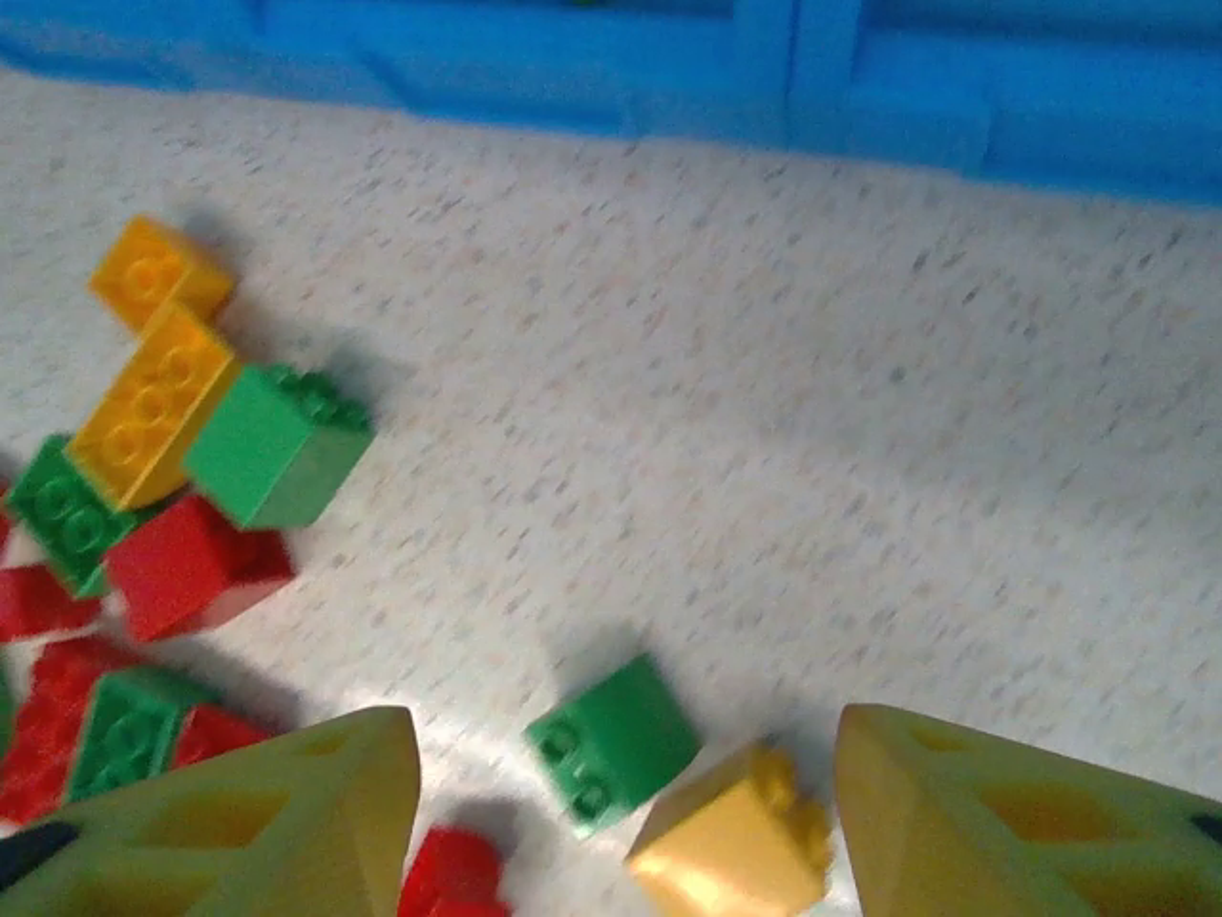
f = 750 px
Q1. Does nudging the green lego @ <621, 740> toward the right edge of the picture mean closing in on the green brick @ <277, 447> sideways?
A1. No.

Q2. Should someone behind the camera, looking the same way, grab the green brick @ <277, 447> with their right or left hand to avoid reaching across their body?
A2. Left.

